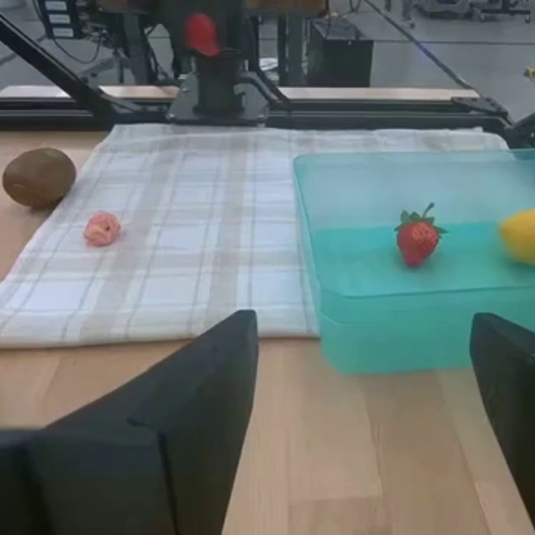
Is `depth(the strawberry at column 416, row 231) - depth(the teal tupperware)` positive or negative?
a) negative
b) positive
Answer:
b
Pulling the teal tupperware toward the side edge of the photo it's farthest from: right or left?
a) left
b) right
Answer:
a
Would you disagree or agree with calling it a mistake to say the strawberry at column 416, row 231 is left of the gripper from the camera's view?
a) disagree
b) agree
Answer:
b
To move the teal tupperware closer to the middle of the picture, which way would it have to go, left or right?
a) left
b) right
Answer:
a
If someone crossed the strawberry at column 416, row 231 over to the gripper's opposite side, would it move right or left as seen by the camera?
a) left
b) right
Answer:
a
